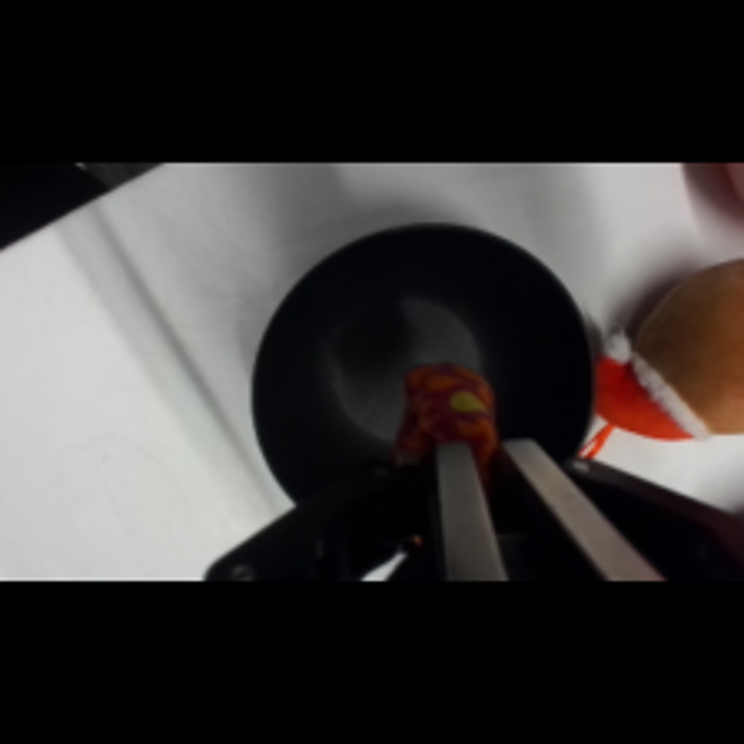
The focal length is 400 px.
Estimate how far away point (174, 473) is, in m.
0.27
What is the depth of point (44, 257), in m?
0.23
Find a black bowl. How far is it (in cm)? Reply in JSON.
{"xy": [333, 360], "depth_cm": 25.0}
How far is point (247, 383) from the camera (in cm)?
25.5
